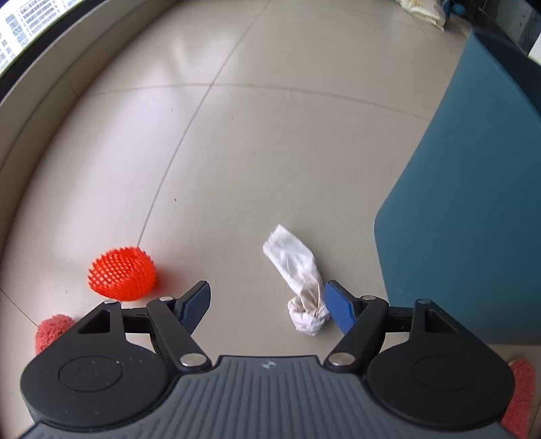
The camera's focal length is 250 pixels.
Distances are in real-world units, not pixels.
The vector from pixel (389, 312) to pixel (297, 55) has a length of 62.8 cm.
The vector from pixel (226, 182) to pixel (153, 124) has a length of 23.5 cm.
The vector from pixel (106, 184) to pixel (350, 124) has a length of 47.8 cm.
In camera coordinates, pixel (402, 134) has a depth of 41.1 cm.
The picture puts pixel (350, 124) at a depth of 42.2 cm.
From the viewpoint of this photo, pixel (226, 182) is 39.0 cm away.
